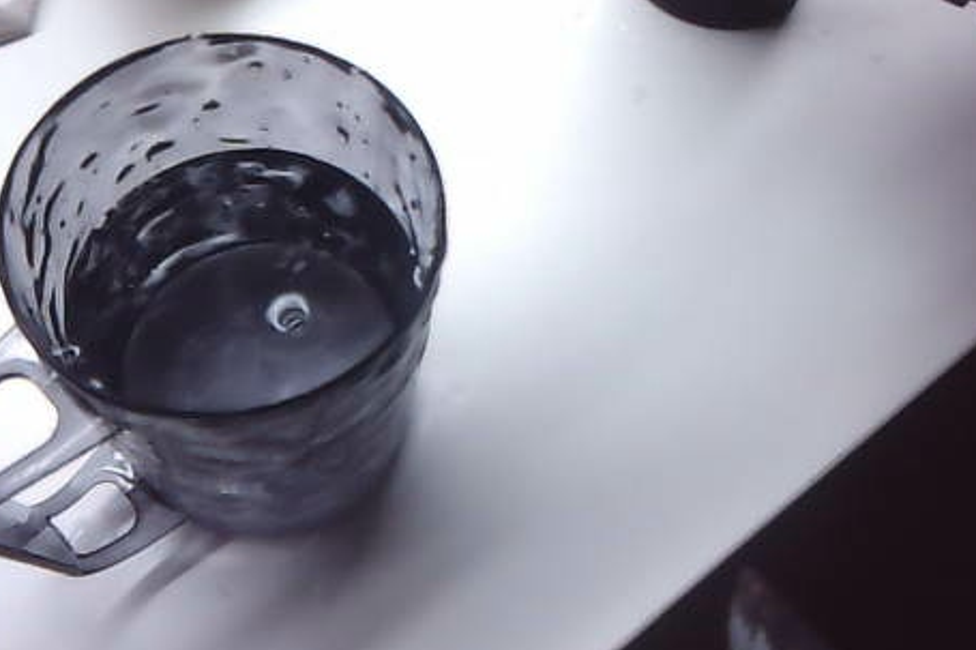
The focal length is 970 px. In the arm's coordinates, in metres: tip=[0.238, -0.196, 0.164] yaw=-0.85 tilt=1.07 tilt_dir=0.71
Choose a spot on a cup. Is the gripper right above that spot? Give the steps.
Cup: at (219, 239)
Going straight down, the gripper lands: below the image
Offset right in the image: about -0.042 m
Offset up in the image: about 0.101 m
Image right, in the arm's axes = (cos(yaw), sin(yaw)) = (cos(-0.85), sin(-0.85)) = (0.660, -0.751)
Image up, in the arm's axes = (-sin(yaw), cos(yaw)) = (0.751, 0.660)
Move = offset right * image right + offset up * image up = -0.042 * (0.660, -0.751) + 0.101 * (0.751, 0.660) = (0.048, 0.098) m
Goal = tip + move = (0.238, -0.196) + (0.048, 0.098) = (0.286, -0.098) m
Distance to move = sqrt(0.048^2 + 0.098^2) = 0.109 m
Lined up (within 0.02 m)? 0.109 >= 0.02, so no
